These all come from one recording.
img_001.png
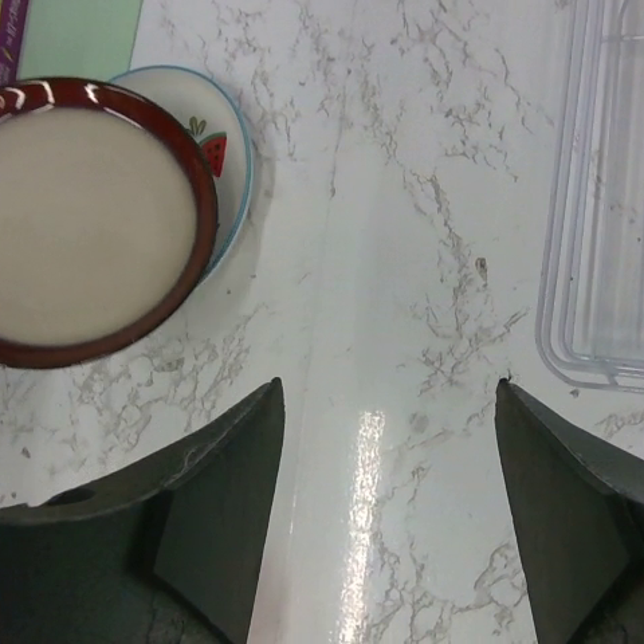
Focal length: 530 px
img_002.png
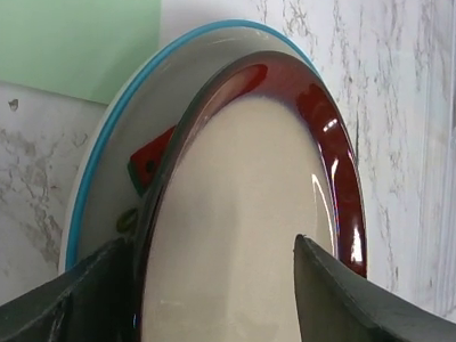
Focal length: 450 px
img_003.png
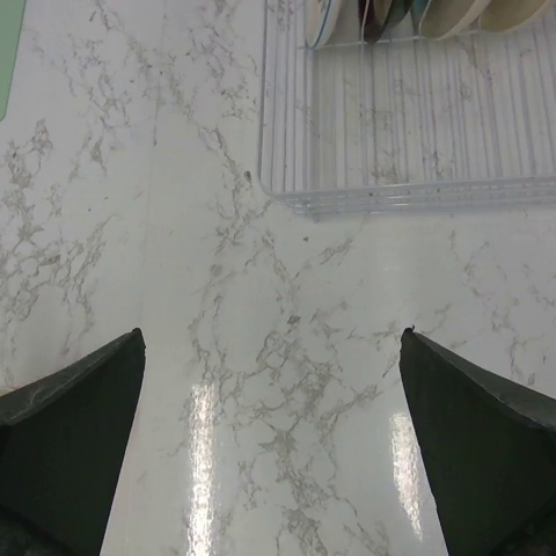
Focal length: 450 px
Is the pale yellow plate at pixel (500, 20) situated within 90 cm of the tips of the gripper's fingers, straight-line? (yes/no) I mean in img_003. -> Yes
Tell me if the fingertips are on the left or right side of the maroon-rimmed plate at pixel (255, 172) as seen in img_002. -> Left
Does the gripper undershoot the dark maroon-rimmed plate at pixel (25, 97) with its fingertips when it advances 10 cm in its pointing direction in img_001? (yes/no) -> Yes
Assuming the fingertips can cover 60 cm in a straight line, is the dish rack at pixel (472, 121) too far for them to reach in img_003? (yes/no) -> No
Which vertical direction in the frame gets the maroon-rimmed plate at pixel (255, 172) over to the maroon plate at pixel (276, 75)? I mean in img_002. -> Up
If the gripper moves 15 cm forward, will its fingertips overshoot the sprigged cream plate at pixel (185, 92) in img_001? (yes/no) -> No
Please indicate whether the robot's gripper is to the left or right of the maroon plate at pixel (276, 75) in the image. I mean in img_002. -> Left
